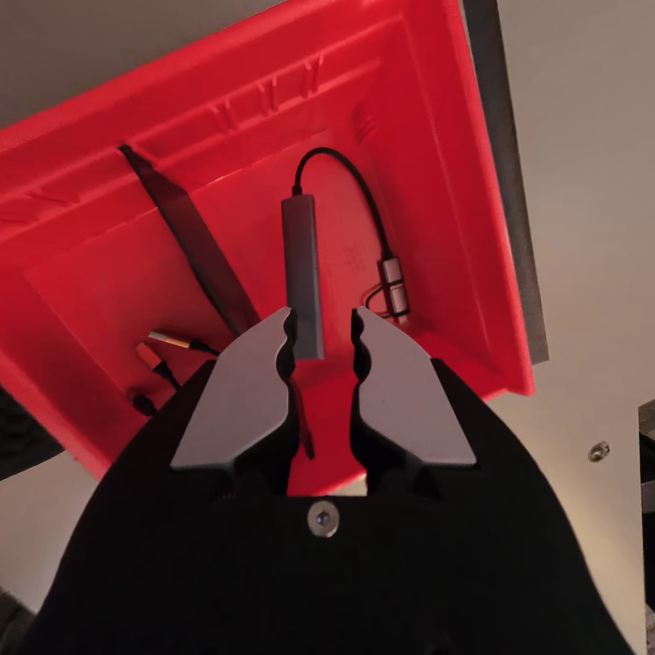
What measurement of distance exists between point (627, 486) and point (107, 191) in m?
0.713

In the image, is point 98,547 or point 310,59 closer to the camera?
point 98,547

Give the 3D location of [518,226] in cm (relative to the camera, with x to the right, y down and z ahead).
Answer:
(16.9, -9.0, 24.4)

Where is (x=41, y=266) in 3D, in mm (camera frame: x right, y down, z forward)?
(-201, -43, 193)

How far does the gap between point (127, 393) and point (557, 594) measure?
0.272m

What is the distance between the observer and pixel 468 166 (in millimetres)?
132

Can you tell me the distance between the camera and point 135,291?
0.208m

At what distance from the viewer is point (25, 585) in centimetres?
27.3

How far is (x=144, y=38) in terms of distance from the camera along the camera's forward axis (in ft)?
0.557

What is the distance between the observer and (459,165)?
0.136 metres

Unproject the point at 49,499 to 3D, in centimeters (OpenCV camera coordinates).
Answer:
(-25.2, 15.6, 24.9)

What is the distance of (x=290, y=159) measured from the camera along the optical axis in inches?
7.82

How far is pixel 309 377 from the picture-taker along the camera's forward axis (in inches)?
9.88

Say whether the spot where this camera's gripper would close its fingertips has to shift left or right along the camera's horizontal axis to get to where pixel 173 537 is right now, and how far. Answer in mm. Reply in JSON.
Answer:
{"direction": "left", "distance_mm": 25}

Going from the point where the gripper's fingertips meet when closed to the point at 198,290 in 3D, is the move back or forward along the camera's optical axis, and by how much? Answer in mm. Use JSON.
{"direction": "forward", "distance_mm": 69}

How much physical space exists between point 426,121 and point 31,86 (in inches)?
9.35

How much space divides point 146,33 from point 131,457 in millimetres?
245

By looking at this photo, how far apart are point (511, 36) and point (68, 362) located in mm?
399

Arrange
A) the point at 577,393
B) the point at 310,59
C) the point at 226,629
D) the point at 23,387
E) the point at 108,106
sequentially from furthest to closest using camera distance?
the point at 577,393 → the point at 23,387 → the point at 310,59 → the point at 108,106 → the point at 226,629

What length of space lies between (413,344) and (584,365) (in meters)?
0.322

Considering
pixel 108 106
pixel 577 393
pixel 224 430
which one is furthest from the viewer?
pixel 577 393

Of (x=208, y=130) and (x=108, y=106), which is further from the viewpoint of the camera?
(x=208, y=130)

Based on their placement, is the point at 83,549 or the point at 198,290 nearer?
the point at 83,549

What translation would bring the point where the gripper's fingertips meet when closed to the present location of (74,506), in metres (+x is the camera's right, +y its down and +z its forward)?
(-0.234, 0.173, 0.111)

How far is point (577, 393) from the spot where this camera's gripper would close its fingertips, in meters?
0.341

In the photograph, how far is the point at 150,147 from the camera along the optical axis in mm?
130

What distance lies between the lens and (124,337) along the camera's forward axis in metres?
0.216
